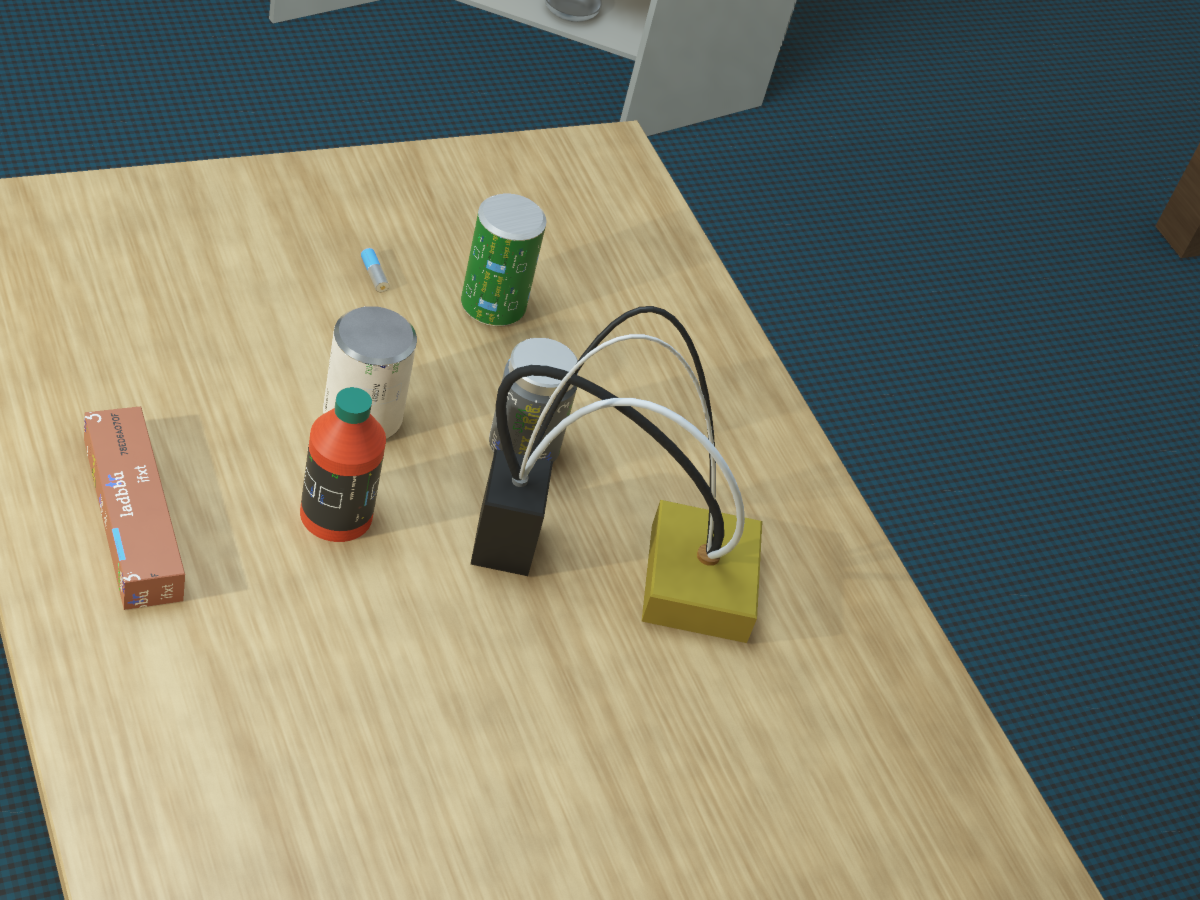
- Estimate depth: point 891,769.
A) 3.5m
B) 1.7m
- B
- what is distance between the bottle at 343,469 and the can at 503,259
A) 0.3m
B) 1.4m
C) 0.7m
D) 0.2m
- A
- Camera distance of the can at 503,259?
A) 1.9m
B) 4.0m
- A
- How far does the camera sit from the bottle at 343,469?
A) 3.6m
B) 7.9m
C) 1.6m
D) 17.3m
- C
